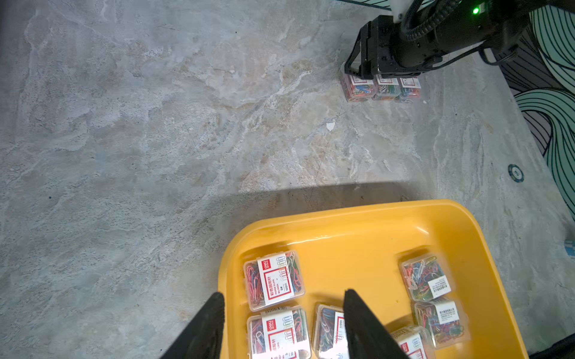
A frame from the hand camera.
Q: Of point (499, 176) and the storage box at (357, 249), which sits deeper in the scene?
A: point (499, 176)
Q: What's the depth of point (397, 175) in this frame?
A: about 365 millimetres
Q: Could you estimate how far point (411, 329) is from the camera?
A: about 267 millimetres
Q: Report the depth value at point (258, 71).
A: about 352 millimetres
Q: Which is farther out, point (76, 253) or point (219, 64)?
A: point (219, 64)
